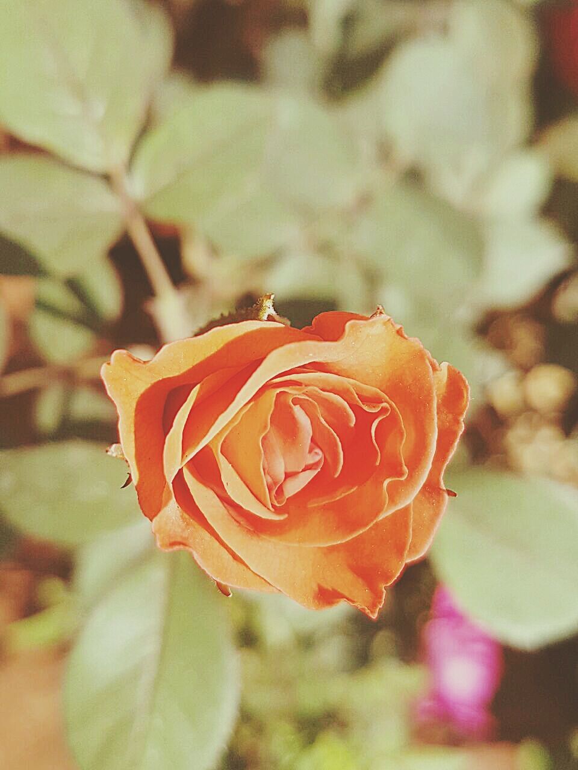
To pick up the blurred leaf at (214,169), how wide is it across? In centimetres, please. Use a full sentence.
The true width of the blurred leaf at (214,169) is 4.7 cm.

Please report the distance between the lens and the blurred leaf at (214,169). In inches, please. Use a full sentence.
In this image, the depth of the blurred leaf at (214,169) is roughly 10.6 in.

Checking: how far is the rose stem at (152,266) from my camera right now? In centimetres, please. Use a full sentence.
The range from the camera to the rose stem at (152,266) is 28.4 cm.

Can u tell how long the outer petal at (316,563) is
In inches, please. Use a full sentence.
At its longest, the outer petal at (316,563) measures roughly 1.7 in.

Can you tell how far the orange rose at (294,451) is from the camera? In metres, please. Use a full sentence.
Looking through the camera, the orange rose at (294,451) is about 0.210 m away.

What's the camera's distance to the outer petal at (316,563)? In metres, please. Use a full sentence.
In camera coordinates, the outer petal at (316,563) has a depth of 0.204 m.

